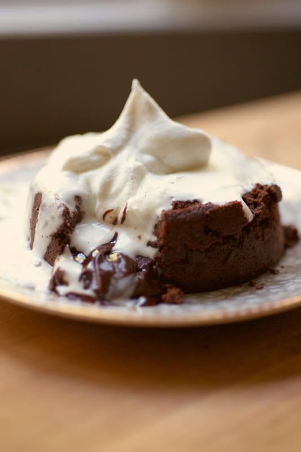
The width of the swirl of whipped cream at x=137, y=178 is 7 cm.
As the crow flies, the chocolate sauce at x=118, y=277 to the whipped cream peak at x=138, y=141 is 6 cm.
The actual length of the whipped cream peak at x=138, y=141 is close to 5 cm.
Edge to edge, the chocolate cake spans 8 cm.
